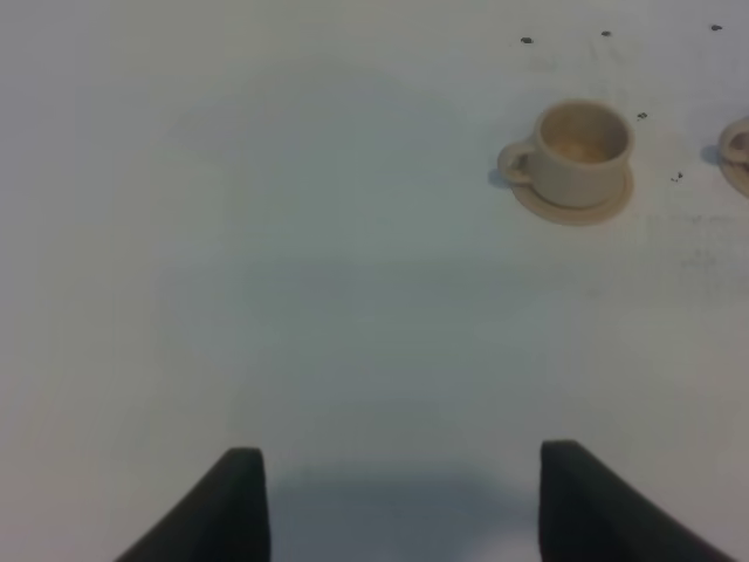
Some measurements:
The off-center distance of the tan disc @ (563,216) from the gripper centerline is 9.9 cm right.
Looking down the gripper's axis, the fingertips are behind the tan disc @ (563,216) by 27.4 cm.
